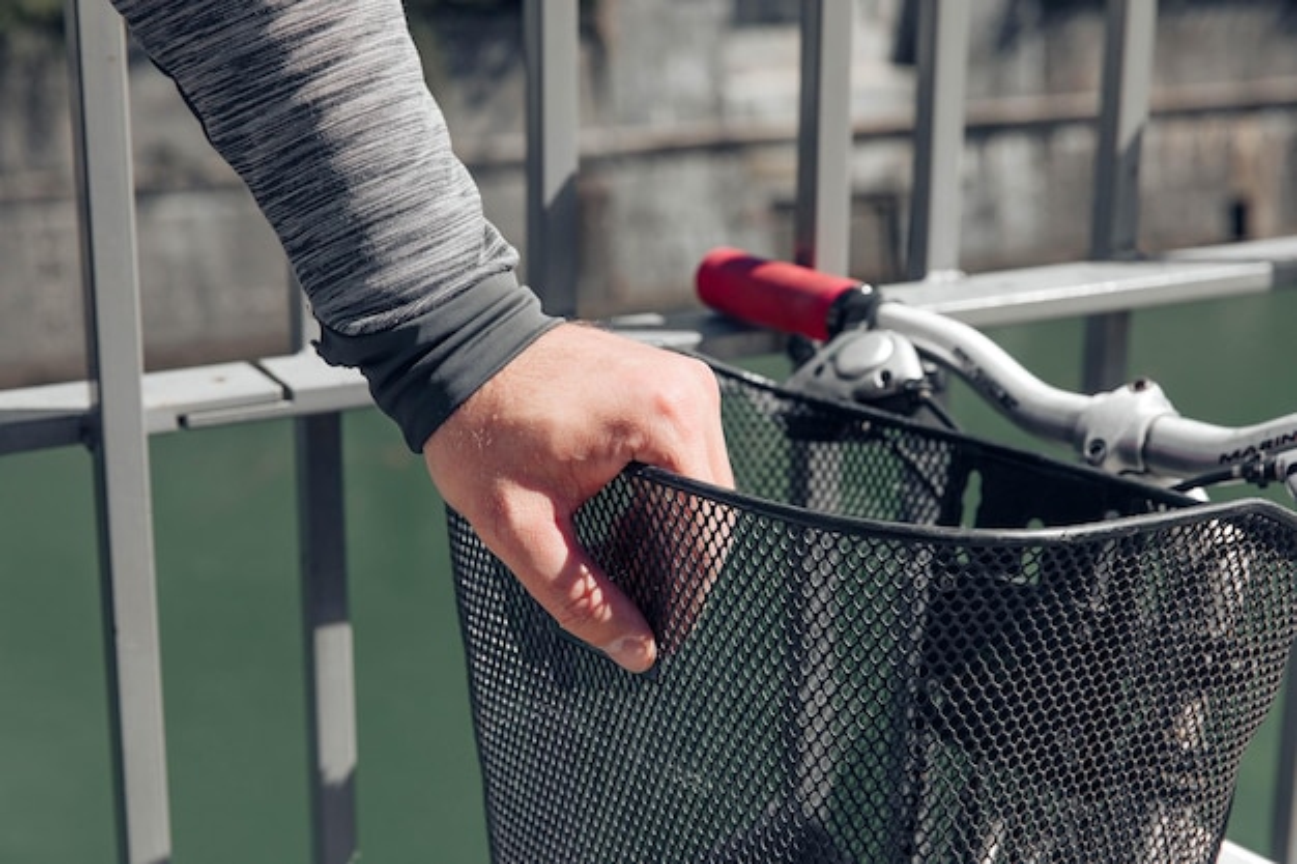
the red handlebar grip measured width: 0.03 m.
the red handlebar grip at column 769, row 291 / the ribbed cuff at column 442, row 353 distance: 0.40 m.
farther object (the ribbed cuff | the red handlebar grip): The red handlebar grip.
